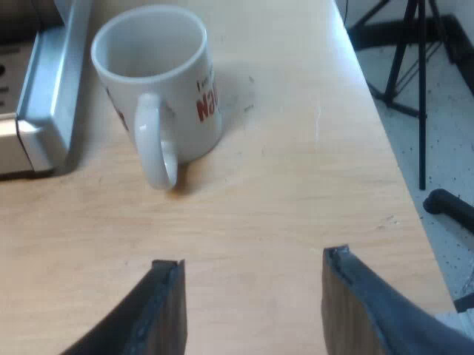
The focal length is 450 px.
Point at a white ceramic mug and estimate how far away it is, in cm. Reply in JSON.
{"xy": [152, 61], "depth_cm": 37.3}
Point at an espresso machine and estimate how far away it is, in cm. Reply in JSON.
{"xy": [43, 32], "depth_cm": 40.7}
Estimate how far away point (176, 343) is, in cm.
11.4
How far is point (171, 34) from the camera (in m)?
0.357
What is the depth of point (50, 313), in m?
0.311
